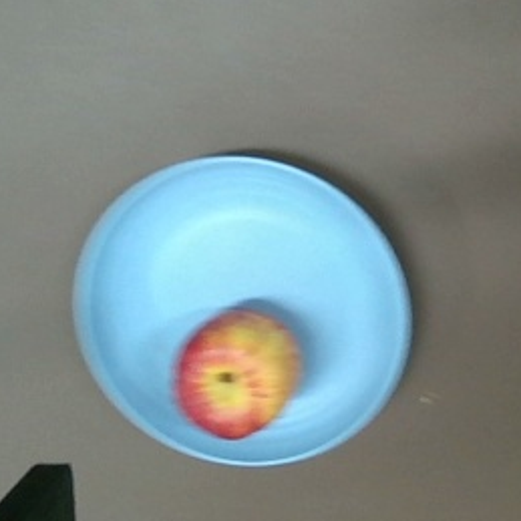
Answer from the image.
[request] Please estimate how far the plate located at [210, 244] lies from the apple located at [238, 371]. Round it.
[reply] The distance separating the plate and the apple is roughly 8 centimeters.
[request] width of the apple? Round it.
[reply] From the image, the width of the apple is estimated at 6 centimeters.
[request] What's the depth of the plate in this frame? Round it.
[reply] From where the picture was taken, the plate is about 48 centimeters away.
